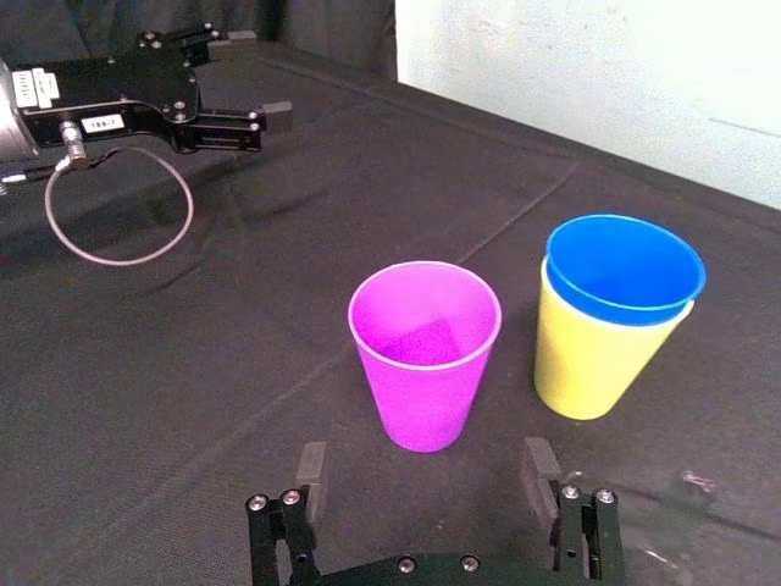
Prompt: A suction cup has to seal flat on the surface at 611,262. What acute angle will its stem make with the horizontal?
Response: 10 deg

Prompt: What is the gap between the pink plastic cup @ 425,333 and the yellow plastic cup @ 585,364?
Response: 2 cm

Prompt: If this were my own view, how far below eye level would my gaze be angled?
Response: 43 deg

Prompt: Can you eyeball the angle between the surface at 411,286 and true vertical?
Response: 6 deg

